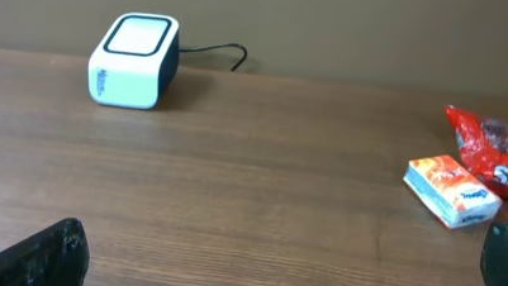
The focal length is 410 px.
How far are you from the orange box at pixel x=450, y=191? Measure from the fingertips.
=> 310mm
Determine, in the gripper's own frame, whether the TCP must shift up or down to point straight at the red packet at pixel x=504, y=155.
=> down
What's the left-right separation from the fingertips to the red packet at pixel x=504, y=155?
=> right by 219mm
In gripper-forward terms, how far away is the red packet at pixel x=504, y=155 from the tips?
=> 275mm
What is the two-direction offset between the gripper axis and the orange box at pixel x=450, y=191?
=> right by 145mm; down by 162mm
